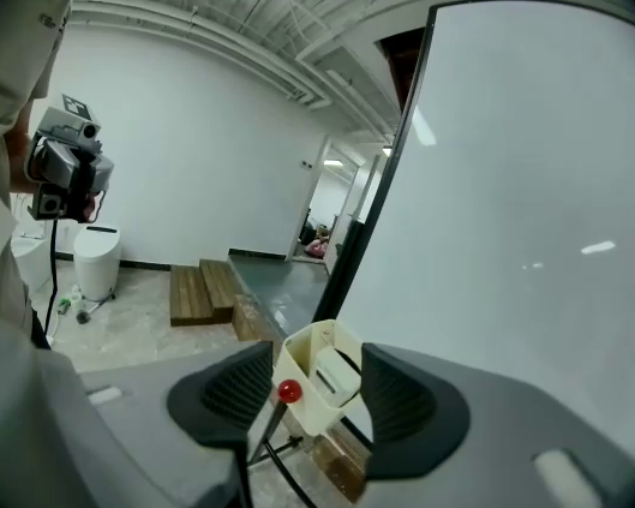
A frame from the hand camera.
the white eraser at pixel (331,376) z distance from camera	16.8 cm
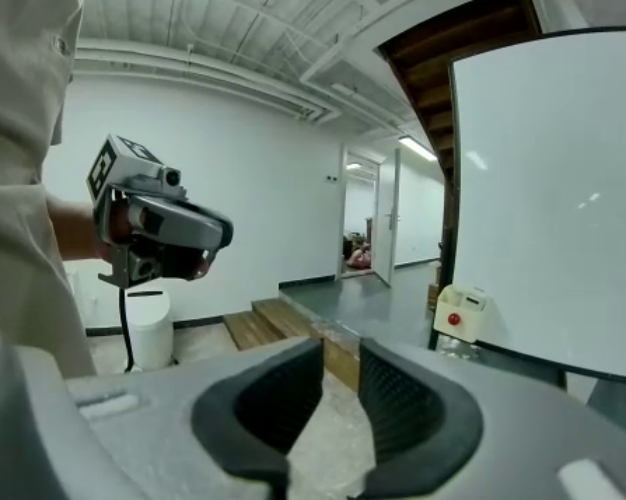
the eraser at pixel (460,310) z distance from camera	43.1 cm
